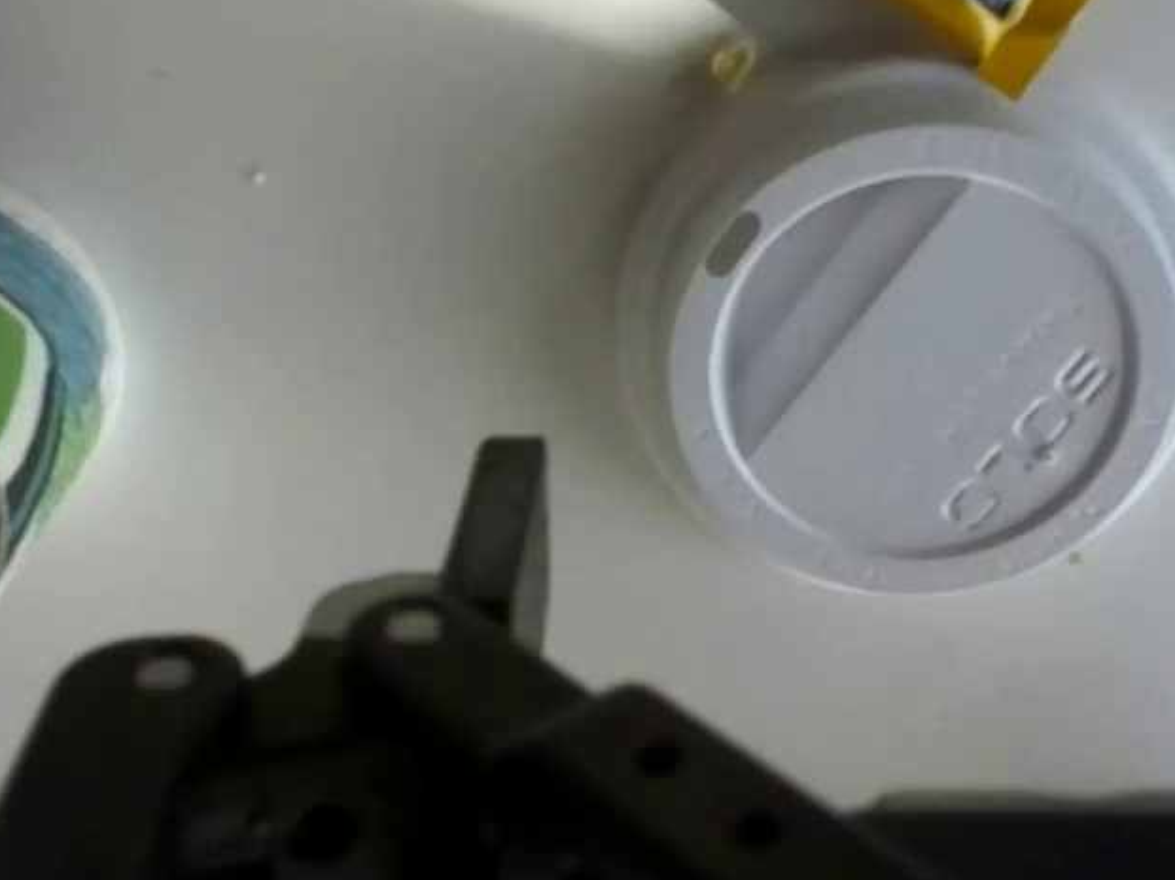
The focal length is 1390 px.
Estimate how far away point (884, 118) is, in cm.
20.4
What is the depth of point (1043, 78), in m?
0.204
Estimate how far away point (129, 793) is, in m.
0.094
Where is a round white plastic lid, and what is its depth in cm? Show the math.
Pixel: (918, 279)
Opposite edges: (831, 582), (986, 89)
Apparent span = sqrt((986 - 831)^2 + (582 - 89)^2) = 517 px
True span ≈ 8.4 cm
Depth = focal length * true span / apparent span = 1390 * 8.4 / 517 = 22.6 cm
